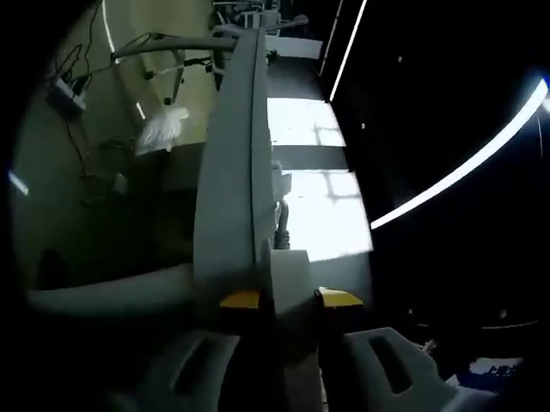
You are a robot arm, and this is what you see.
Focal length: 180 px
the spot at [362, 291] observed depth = 2.61m
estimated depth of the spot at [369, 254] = 2.85m
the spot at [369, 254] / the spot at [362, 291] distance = 0.66m
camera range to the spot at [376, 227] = 2.62m
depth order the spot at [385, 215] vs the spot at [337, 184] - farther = The spot at [337, 184]
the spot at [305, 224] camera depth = 2.88m
